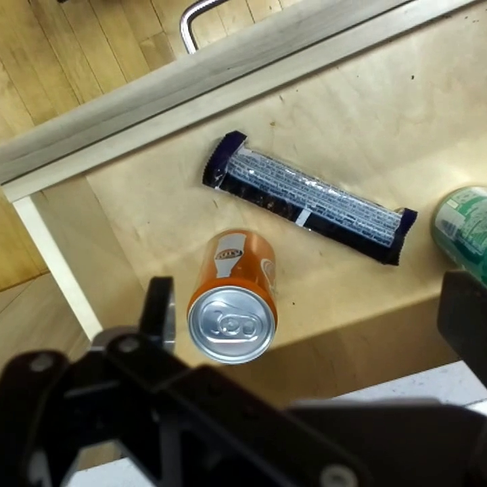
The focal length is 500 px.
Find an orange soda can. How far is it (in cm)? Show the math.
Position in the image: (233, 306)
Edges: (192, 296), (273, 296)
Size in pixels = 273 - 192 = 81 px
Real size ≈ 4.9 cm
Depth = focal length × real size / size in pixels = 500 × 4.9 / 81 = 30.2 cm
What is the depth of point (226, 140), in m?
0.348
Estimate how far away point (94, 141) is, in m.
0.269
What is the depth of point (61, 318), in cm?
77.1
